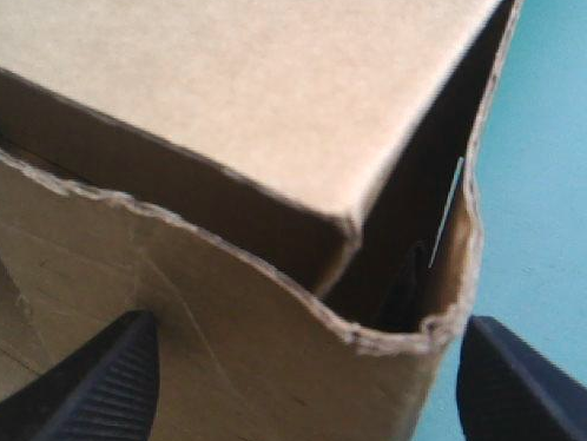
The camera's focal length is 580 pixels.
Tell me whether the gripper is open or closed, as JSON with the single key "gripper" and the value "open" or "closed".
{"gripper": "open"}
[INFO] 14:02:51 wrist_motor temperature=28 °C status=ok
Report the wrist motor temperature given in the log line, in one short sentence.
The wrist motor temperature is 28 °C.
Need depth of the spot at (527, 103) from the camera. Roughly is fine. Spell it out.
three hundred sixty-six millimetres
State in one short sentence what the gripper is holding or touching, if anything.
The gripper's two dark fingers are on either side of a cardboard edge, but it isn't clear whether they are touching it.
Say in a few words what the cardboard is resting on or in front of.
A blue-green surface.
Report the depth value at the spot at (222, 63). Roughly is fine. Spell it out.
one hundred twenty-seven millimetres
